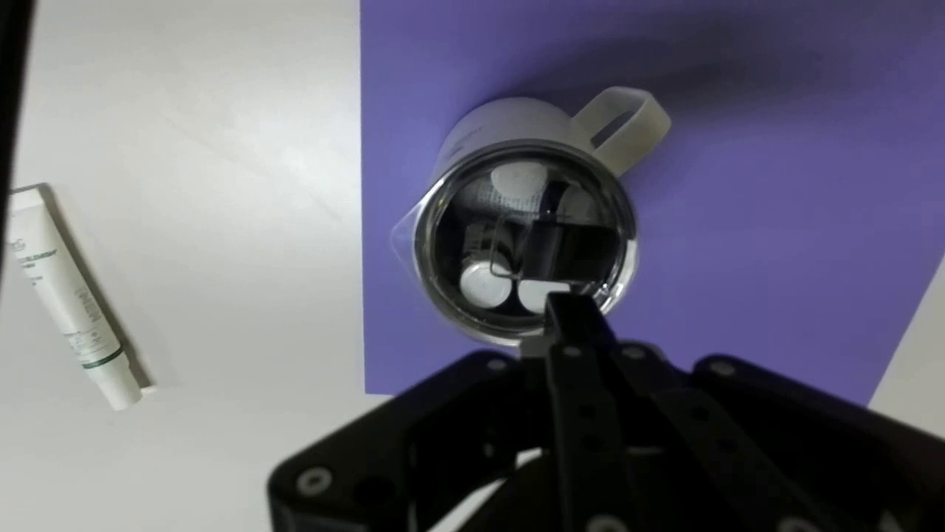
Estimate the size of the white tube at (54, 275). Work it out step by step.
Actual span ≈ 14.2 cm
Endpoints: (11, 194), (125, 407)
Span in pixels = sqrt((125 - 11)^2 + (407 - 194)^2) = 242 px
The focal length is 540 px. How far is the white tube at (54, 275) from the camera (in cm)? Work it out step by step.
Depth = focal length * actual span / span in pixels = 540 * 14.2 / 242 = 31.7 cm
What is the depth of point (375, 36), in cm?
26.5
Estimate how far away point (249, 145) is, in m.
0.291
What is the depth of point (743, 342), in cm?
33.7
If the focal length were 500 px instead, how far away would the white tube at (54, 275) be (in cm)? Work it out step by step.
Depth = focal length * actual span / span in pixels = 500 * 14.2 / 242 = 29.3 cm
